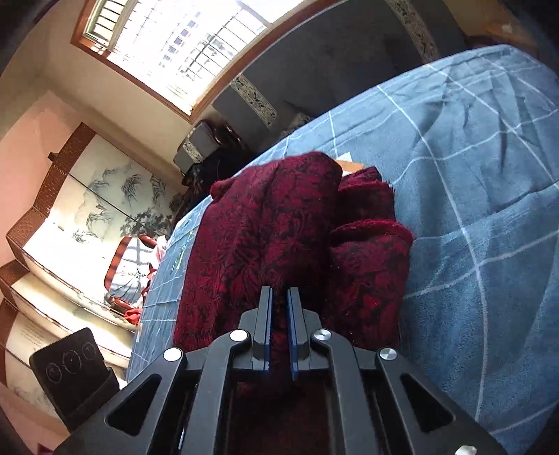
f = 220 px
deeper of the spot at pixel [452, 292] and the spot at pixel [116, 152] = The spot at pixel [116, 152].
the spot at pixel [291, 301] depth estimate = 4 inches.
true distance the spot at pixel [291, 301] to the spot at pixel [180, 277] = 18 inches.
the spot at pixel [116, 152]–the spot at pixel [115, 164] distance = 5 inches.
the spot at pixel [282, 134] depth from viewpoint = 47 inches.
